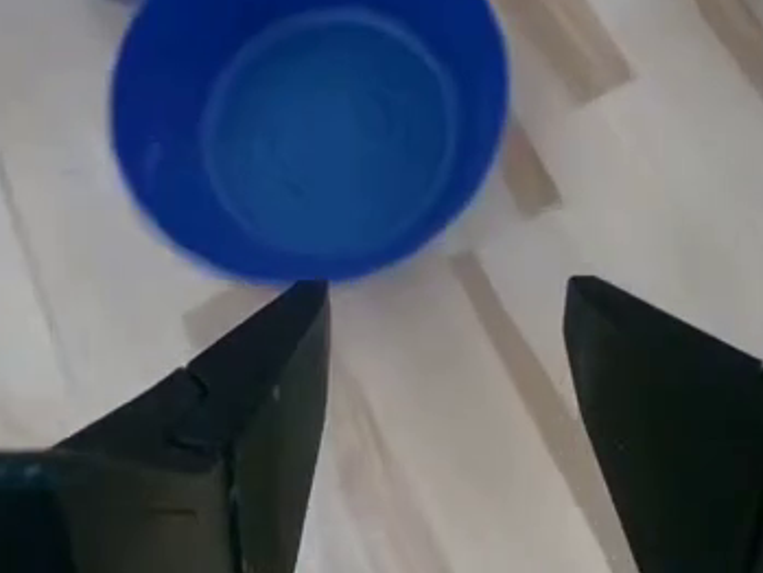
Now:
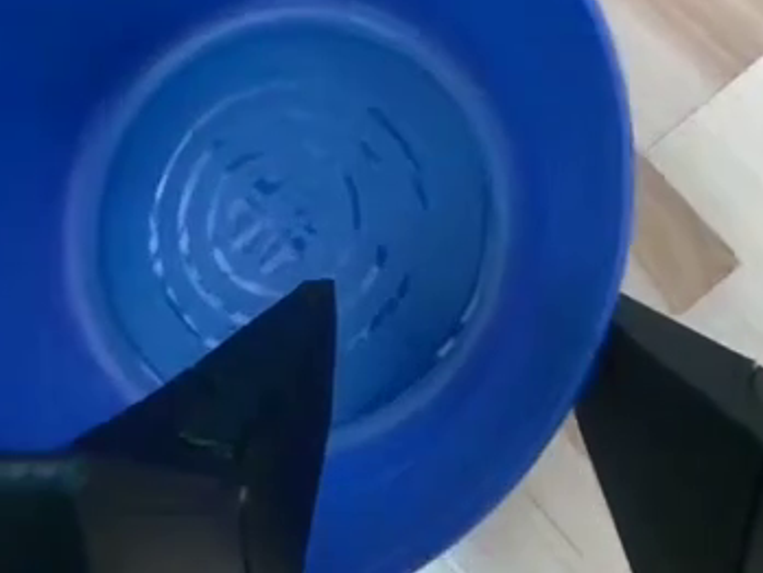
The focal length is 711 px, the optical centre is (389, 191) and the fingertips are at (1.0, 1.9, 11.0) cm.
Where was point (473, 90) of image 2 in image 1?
[447, 76]
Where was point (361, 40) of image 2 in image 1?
[390, 40]
